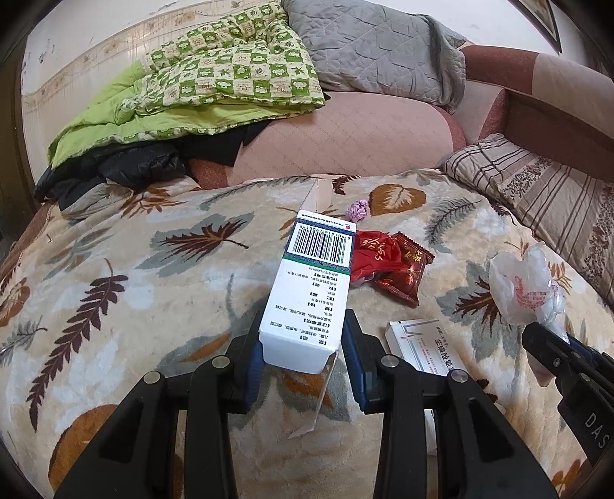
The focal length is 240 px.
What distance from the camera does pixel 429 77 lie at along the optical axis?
524 millimetres

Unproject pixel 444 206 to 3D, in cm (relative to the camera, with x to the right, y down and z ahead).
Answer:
(25.9, -9.2, 38.0)

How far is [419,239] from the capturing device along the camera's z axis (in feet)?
0.984

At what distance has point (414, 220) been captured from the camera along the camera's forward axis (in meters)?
0.332

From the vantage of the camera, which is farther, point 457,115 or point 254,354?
point 457,115

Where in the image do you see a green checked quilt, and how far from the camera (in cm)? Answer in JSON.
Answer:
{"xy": [230, 77], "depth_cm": 37.0}

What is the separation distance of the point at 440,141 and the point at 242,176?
21.28 inches

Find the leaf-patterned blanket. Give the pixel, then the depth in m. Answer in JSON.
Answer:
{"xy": [134, 307], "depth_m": 0.194}

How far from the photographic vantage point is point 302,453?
112 millimetres

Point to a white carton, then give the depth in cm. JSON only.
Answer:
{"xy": [314, 284], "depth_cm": 10.8}

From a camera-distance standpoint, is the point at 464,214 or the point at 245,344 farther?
the point at 464,214

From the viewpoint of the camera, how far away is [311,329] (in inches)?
3.75

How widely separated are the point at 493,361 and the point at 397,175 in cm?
48.3

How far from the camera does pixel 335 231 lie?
0.129 m

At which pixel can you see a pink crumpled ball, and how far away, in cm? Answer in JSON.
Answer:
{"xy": [357, 210], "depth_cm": 32.1}

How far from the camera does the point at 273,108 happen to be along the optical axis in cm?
42.9

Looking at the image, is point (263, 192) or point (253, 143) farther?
point (253, 143)

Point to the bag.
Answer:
[525, 284]

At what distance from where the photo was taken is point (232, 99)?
1.285 ft

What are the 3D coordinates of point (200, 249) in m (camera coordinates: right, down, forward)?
(-0.133, -0.008, 0.277)

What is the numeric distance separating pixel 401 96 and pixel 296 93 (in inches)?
15.33

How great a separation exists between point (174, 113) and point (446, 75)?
798 millimetres

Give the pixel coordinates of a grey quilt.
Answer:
[376, 46]
